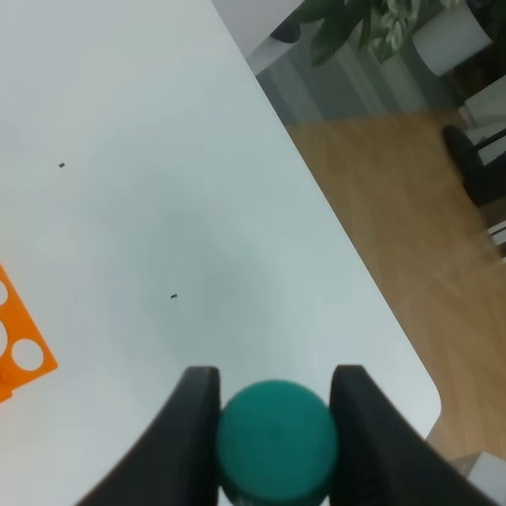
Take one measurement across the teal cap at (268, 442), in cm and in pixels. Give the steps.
Real span ≈ 2.0 cm
Edges: (217, 442), (337, 442)
Span in the image = 337 - 217 = 120 px
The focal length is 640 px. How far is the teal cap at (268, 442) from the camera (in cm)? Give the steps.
Depth = focal length * real span / span in the image = 640 * 2.0 / 120 = 10.7 cm
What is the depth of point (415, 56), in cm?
441.4
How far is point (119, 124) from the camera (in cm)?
52.9
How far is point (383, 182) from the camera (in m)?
2.929
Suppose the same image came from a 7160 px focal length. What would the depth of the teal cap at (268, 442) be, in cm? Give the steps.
Depth = focal length * real span / span in the image = 7160 * 2.0 / 120 = 119.3 cm
